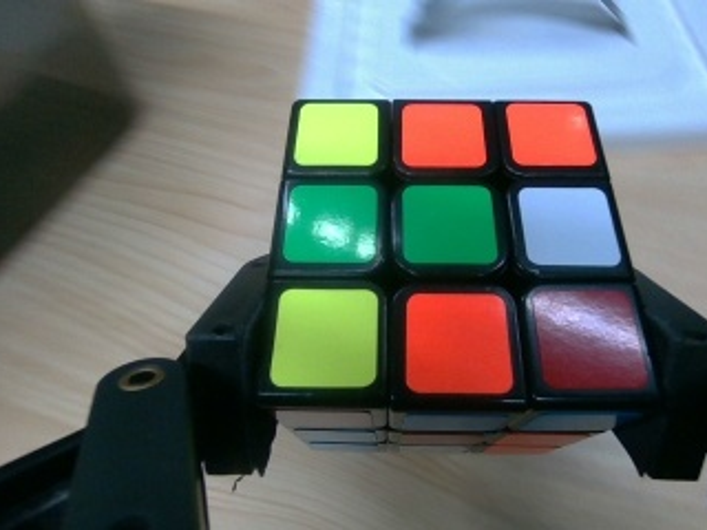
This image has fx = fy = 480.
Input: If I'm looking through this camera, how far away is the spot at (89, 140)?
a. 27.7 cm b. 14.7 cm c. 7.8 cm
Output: a.
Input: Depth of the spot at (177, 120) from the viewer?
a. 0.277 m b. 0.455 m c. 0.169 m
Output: a.
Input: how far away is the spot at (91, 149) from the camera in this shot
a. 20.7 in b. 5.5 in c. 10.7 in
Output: c.
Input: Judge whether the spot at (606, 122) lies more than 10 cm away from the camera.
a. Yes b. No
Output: a.
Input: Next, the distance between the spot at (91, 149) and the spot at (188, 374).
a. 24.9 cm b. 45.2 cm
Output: a.
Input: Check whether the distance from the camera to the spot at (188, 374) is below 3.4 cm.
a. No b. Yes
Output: a.
